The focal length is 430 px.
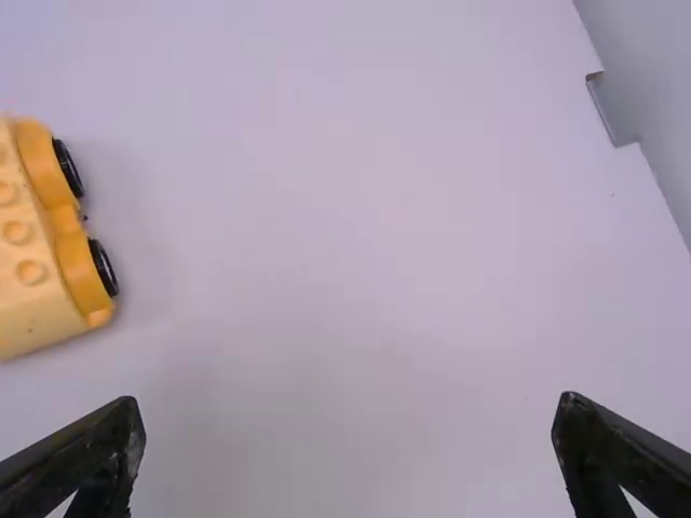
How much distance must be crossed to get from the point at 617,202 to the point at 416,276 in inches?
7.53

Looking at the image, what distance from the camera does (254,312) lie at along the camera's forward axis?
0.704ft

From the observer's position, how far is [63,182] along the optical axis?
17.3 centimetres

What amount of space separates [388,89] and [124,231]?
0.178 m

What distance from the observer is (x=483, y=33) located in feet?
1.018

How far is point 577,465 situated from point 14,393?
0.207 m

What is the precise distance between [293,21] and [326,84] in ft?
0.148

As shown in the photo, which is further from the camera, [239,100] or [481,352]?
[481,352]

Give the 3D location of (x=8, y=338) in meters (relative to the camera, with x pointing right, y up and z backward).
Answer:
(-0.124, -0.027, -0.154)

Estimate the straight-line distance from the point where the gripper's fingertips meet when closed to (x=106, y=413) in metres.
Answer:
0.050

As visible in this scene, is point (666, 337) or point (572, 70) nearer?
point (666, 337)

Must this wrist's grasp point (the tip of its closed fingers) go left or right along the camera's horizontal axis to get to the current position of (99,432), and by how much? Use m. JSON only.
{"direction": "left", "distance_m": 0.047}

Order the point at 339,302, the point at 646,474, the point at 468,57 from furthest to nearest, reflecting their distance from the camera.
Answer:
the point at 468,57
the point at 339,302
the point at 646,474

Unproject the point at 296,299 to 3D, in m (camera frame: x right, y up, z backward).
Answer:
(-0.027, -0.019, -0.223)

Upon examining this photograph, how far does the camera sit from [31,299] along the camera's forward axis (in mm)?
152

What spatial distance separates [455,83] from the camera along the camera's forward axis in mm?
291

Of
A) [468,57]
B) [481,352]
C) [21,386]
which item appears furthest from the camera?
[468,57]

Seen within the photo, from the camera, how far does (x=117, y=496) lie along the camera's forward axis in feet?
0.278

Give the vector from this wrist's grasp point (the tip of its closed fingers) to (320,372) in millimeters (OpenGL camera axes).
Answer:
(-15, -22, -125)

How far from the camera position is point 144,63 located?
0.221 meters

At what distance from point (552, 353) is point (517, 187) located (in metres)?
0.114

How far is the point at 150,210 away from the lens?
8.18 inches

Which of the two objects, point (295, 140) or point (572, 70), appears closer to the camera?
point (295, 140)

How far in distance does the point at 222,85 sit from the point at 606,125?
29.7 cm

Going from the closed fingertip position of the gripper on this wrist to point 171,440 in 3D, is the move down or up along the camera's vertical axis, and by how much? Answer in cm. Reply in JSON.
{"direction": "down", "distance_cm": 4.5}

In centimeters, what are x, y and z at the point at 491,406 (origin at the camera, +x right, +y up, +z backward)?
(8.6, -8.4, -25.0)

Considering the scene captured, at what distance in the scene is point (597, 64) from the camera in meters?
0.351
